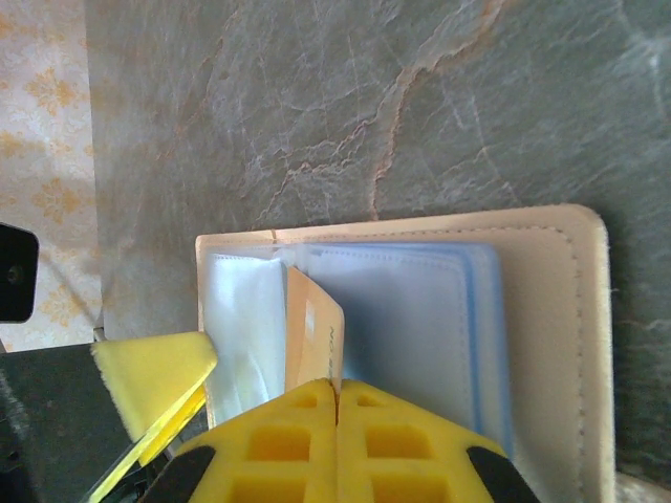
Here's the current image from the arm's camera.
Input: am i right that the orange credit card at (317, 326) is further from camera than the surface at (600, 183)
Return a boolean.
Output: True
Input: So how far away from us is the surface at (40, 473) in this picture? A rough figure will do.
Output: I'd estimate 126 mm.
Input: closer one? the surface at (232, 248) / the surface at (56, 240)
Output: That's the surface at (232, 248).
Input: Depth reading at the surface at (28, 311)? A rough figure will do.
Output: Estimated at 191 mm.
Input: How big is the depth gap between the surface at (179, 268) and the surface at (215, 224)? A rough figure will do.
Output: Just about 50 mm.
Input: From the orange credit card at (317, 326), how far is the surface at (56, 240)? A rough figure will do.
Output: 580 mm
